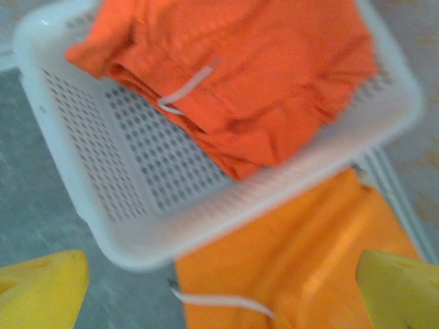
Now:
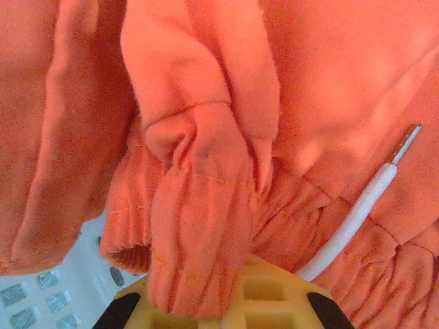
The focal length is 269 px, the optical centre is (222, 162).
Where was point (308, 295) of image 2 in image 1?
on the gripper
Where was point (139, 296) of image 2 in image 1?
on the gripper
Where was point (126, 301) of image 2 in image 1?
on the gripper
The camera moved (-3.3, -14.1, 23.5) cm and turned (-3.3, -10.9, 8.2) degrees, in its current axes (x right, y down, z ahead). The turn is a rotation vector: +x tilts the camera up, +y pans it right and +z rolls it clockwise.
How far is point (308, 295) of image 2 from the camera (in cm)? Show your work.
In image 1: it moves with the camera, so can't triangulate
Depth ≈ 6.2 cm
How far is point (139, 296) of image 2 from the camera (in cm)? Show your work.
In image 1: it moves with the camera, so can't triangulate
Depth ≈ 6.2 cm
